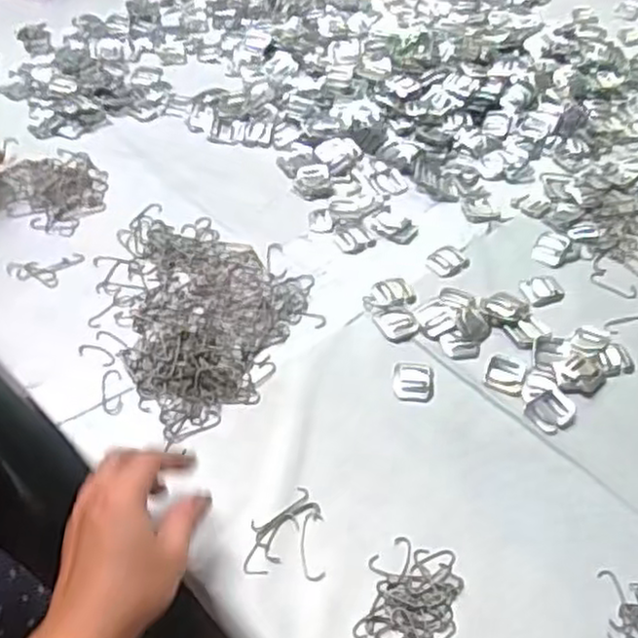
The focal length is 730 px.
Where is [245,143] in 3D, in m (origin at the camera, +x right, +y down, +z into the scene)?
(-0.076, -0.182, 0.796)

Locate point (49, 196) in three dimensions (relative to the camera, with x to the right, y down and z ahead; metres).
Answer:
(-0.260, -0.116, 0.735)

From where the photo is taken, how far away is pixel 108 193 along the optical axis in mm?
740

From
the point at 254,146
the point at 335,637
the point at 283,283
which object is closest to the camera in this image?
the point at 335,637

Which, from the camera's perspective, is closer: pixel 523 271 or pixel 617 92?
pixel 523 271

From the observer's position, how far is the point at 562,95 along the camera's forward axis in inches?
33.07

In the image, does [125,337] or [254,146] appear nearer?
[125,337]

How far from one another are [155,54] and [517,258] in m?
0.53

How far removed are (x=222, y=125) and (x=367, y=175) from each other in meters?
0.18

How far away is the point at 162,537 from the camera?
0.40m

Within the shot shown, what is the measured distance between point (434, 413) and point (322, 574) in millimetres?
159

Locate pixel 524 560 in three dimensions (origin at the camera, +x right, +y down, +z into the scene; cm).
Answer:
(13.8, 16.2, 46.7)

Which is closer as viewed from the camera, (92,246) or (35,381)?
(35,381)

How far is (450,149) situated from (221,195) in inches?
9.66

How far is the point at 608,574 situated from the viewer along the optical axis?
46.0 cm

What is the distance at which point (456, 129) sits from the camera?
79.9cm

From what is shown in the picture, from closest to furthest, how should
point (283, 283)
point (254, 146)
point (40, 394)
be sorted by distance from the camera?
point (40, 394) < point (283, 283) < point (254, 146)

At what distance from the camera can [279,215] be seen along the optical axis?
71.3 centimetres

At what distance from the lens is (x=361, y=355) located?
1.948 feet

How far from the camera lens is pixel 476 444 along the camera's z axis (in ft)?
1.75

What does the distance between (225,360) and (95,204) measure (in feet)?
0.83

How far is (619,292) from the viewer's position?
0.64 meters

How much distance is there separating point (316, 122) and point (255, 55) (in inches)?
7.14
